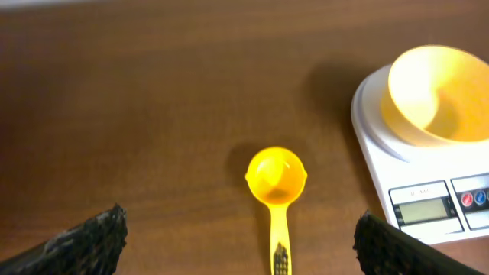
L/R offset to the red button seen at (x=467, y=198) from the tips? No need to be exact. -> Right 0.25 m.
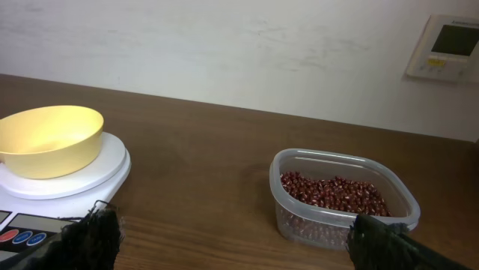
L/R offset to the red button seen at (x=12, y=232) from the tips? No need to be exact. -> Left 0.23 m.
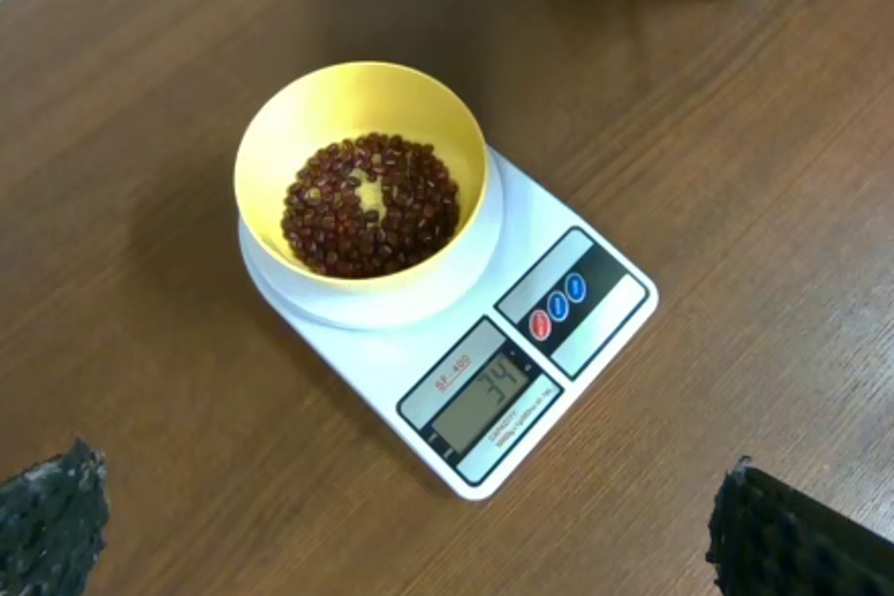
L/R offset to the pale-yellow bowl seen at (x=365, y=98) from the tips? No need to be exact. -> Left 0.03 m.
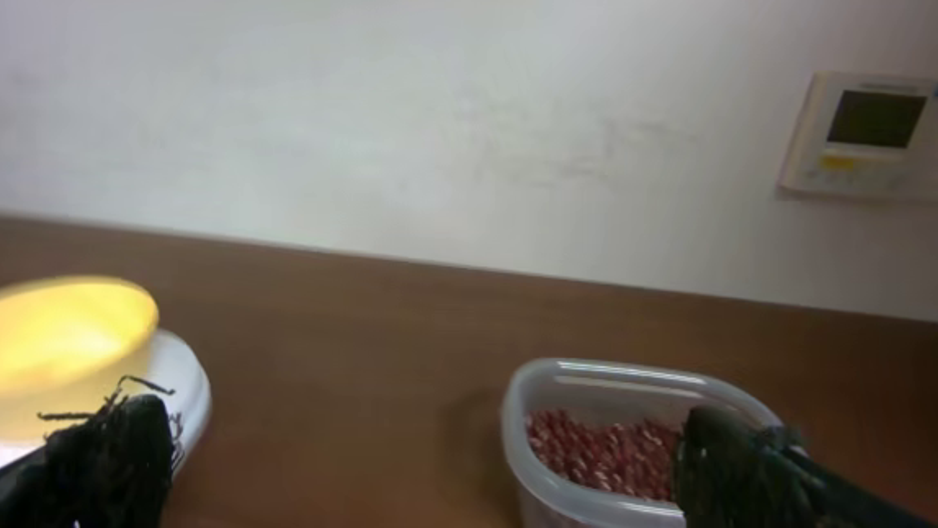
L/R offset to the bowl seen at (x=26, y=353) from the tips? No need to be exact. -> Left 0.27 m.
